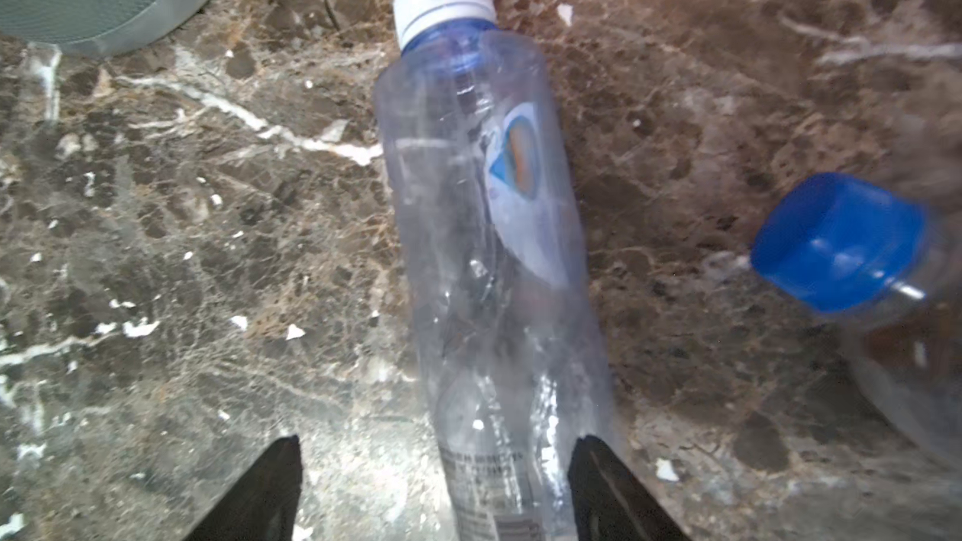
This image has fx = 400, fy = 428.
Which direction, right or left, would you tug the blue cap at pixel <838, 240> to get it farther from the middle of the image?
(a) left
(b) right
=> b
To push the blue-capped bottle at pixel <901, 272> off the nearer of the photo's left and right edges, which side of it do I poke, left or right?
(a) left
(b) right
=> a
